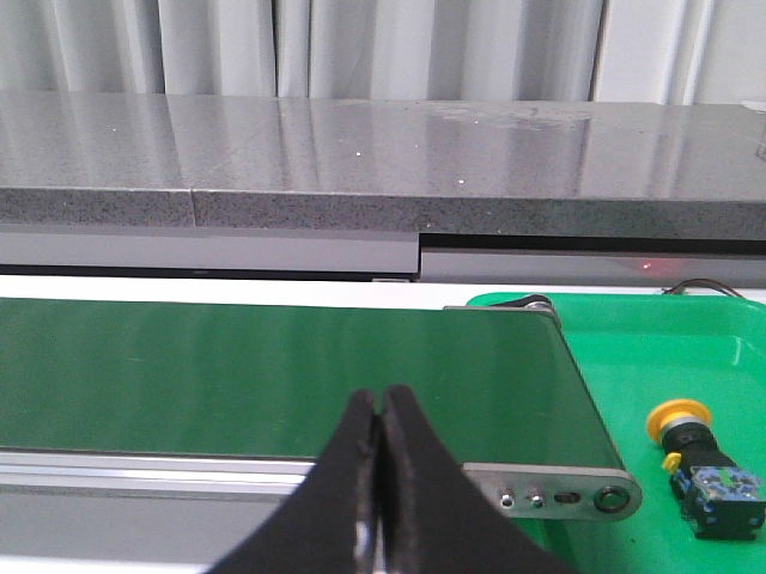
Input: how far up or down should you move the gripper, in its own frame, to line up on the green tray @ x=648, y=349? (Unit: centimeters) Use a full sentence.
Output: The gripper's vertical error to the green tray @ x=648, y=349, expressed in its own frame, is 16.1 cm down.
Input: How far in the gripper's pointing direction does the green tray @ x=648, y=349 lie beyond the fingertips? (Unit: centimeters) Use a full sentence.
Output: The forward offset of the green tray @ x=648, y=349 from the gripper's fingertips along the tool axis is 34.2 cm.
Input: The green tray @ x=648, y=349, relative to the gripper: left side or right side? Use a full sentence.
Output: Measured against the claw, the green tray @ x=648, y=349 lies right.
